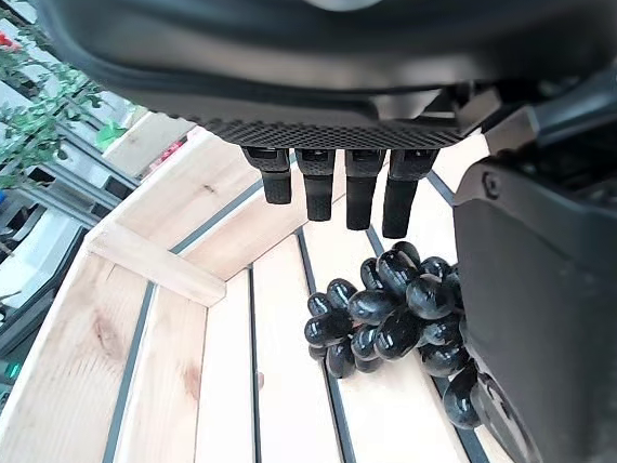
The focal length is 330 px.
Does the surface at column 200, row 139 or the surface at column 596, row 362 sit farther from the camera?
The surface at column 200, row 139 is deeper.
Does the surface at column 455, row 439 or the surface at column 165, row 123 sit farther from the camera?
The surface at column 165, row 123 is deeper.
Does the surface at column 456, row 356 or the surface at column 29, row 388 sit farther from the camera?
The surface at column 29, row 388 is deeper.
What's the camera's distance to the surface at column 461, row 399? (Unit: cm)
14.0 centimeters from the camera.
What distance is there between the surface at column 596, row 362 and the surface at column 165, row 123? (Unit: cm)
I get 63.7 centimeters.
